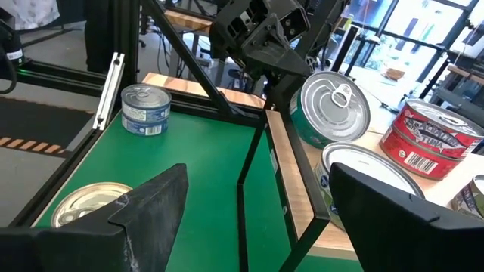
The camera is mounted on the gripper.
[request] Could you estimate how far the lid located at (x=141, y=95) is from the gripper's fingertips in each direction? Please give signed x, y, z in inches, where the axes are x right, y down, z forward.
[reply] -7.4, -3.4, 13.2
